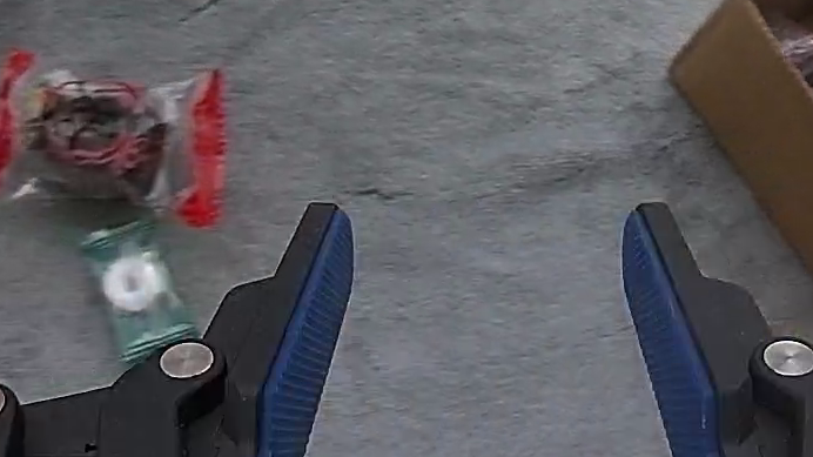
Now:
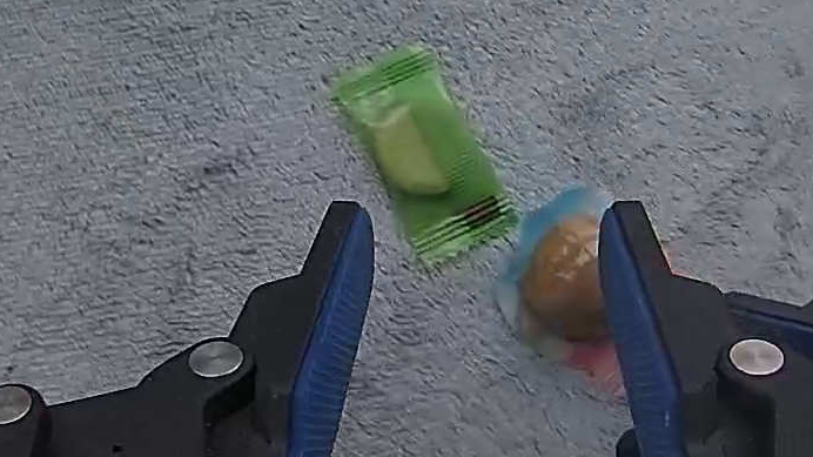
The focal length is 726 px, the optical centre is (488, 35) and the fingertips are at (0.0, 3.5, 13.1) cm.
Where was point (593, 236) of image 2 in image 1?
out of view
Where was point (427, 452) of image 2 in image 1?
out of view
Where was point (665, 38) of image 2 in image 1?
[538, 450]
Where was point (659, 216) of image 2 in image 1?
out of view
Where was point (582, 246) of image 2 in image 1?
out of view
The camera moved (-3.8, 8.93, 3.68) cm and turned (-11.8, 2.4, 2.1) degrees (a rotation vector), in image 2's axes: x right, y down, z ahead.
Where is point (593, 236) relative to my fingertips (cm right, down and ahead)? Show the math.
Match in image 1: out of view, so can't triangulate
Depth ≈ 14.9 cm
Right of the camera ≈ 2.2 cm
Down from the camera ≈ 4.3 cm
From the fingertips = (right, down, depth) − fingertips = (2.2, 4.3, 14.9) − (0.0, 3.5, 13.1) = (2.2, 0.8, 1.8) cm
Would the fingertips close on that exact spot? no
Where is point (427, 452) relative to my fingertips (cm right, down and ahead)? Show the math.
Match in image 1: out of view, so can't triangulate
Depth ≈ 12.9 cm
Right of the camera ≈ -1.2 cm
Down from the camera ≈ 8.5 cm
From the fingertips = (right, down, depth) − fingertips = (-1.2, 8.5, 12.9) − (0.0, 3.5, 13.1) = (-1.2, 5.0, -0.2) cm
Would the fingertips close on that exact spot? no
